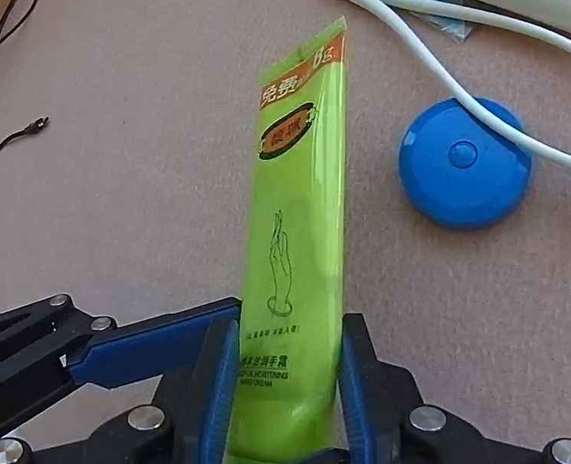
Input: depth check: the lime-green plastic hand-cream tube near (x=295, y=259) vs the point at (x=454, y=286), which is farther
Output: the point at (x=454, y=286)
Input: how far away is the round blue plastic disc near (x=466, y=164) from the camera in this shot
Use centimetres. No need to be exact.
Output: 15 centimetres
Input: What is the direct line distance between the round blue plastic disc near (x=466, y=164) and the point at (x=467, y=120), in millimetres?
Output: 17 millimetres
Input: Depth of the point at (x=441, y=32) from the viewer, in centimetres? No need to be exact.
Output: 18 centimetres
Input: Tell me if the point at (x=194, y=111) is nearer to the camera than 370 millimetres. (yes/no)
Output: yes
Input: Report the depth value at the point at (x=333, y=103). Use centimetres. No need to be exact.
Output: 13 centimetres
